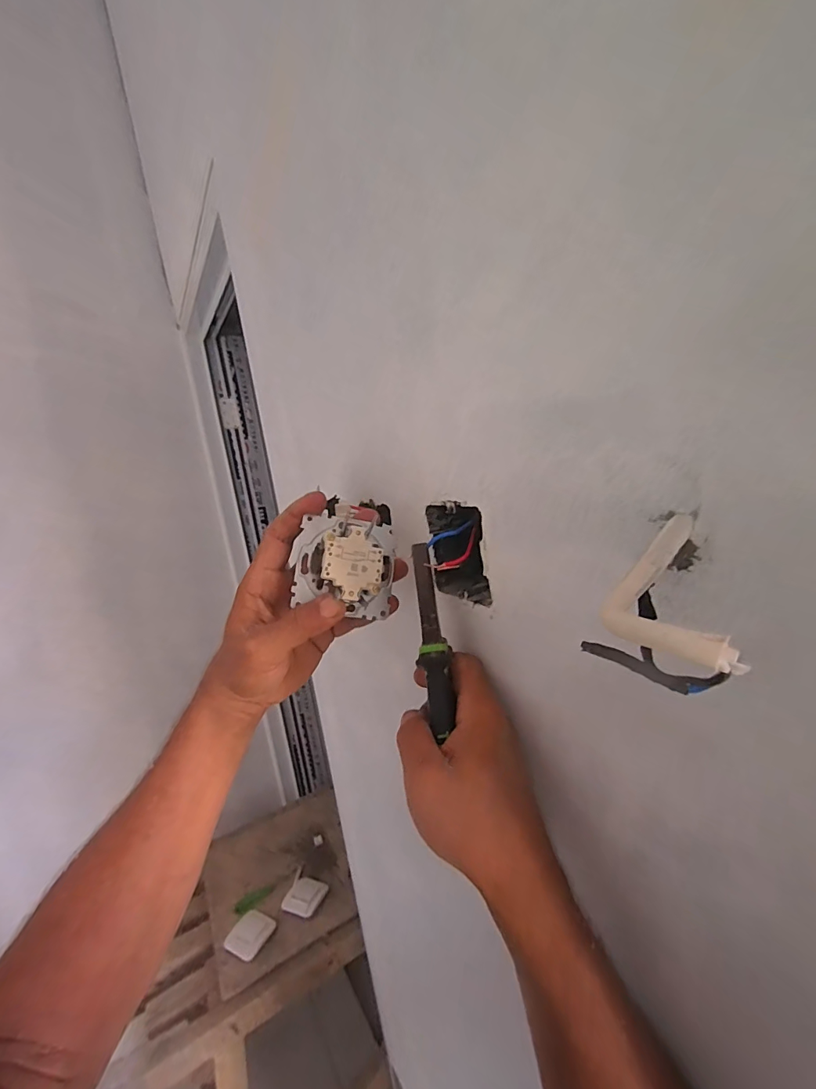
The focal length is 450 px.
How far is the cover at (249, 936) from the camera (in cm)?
91.7
